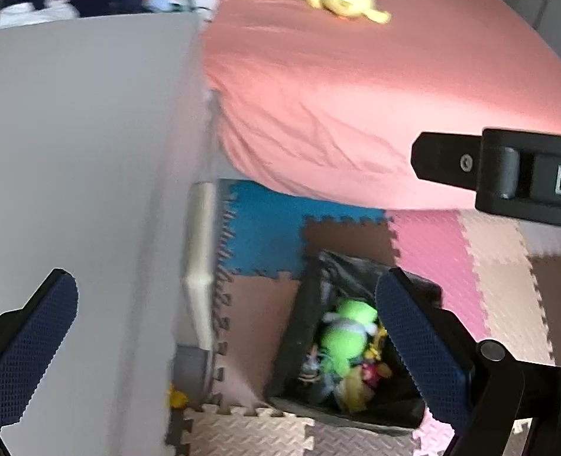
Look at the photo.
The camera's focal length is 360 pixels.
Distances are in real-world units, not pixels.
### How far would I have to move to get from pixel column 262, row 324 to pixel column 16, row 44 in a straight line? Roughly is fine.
83 centimetres

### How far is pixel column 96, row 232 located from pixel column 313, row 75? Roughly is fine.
72 centimetres

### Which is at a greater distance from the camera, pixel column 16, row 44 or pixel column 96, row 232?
Pixel column 16, row 44

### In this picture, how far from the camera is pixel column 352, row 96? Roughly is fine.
82 centimetres

